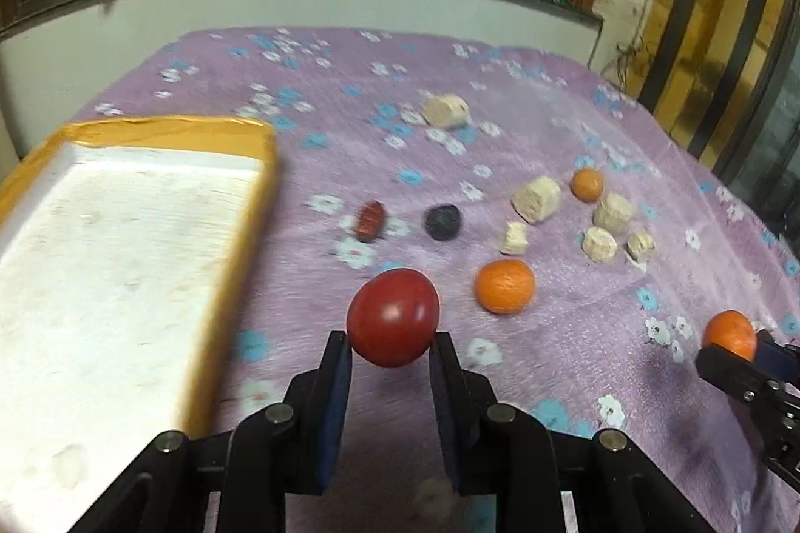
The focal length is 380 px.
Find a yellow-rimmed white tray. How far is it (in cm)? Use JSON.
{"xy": [71, 329], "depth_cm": 15.3}
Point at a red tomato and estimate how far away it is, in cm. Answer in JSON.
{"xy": [392, 316], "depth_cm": 10.3}
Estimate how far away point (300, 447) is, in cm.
6.9
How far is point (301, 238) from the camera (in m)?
0.231
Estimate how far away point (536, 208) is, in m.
0.257
